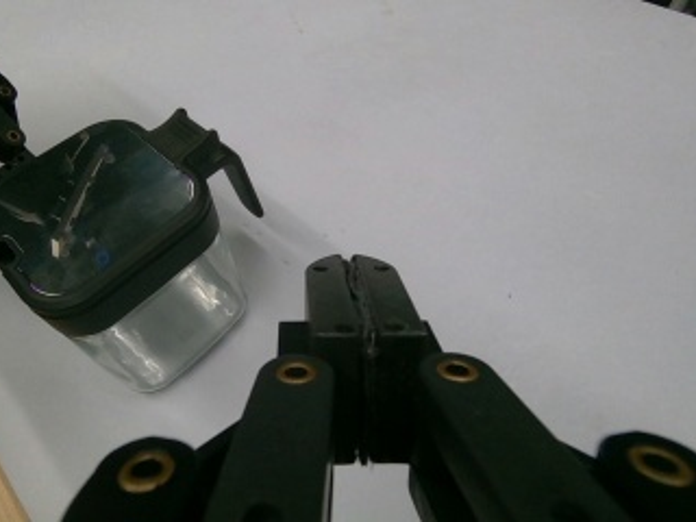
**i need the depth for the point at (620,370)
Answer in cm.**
about 22.5 centimetres

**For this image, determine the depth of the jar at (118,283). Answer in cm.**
about 15.3 centimetres

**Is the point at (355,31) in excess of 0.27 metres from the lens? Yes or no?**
yes

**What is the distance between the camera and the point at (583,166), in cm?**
about 29.3 centimetres

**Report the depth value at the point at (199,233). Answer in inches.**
about 6.7 inches

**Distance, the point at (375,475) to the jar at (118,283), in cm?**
about 12.9 centimetres

